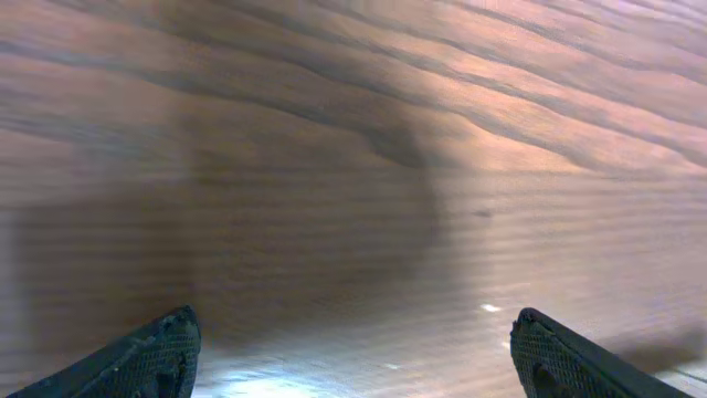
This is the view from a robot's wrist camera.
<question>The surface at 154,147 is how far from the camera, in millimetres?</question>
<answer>96</answer>
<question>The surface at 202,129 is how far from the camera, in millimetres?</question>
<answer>101</answer>
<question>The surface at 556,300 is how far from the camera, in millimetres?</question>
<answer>149</answer>
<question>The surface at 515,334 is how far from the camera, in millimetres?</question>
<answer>95</answer>
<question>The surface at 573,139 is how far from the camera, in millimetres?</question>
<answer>157</answer>
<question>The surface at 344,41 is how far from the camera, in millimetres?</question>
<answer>118</answer>
